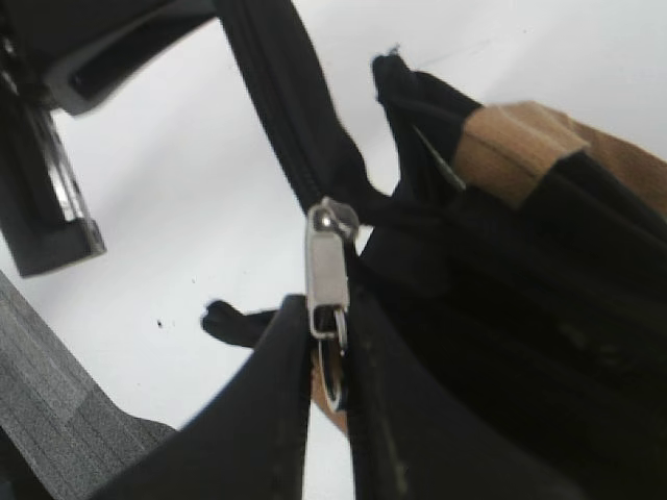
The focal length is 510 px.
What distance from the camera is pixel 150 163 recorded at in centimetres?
41.6

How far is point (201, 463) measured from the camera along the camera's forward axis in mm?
61

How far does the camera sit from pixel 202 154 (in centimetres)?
39.9

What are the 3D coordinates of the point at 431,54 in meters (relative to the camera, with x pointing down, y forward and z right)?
(-0.119, 0.347, 0.065)

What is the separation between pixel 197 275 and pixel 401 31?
9.09 inches

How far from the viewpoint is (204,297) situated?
38.5 cm

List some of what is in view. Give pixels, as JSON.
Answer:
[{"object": "zipper", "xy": [276, 94]}]

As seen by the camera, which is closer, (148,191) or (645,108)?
(645,108)

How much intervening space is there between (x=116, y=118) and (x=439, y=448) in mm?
438

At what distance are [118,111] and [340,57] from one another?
0.20 m

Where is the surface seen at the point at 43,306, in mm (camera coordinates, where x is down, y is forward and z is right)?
(64, 438, -249)

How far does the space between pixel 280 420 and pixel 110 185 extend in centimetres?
40.4

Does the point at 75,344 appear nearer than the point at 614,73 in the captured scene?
No

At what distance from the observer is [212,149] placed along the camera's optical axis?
1.302 feet

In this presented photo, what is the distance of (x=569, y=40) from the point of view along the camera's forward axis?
12.44 inches

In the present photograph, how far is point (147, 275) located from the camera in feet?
1.33

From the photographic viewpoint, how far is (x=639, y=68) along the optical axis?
30.1 cm
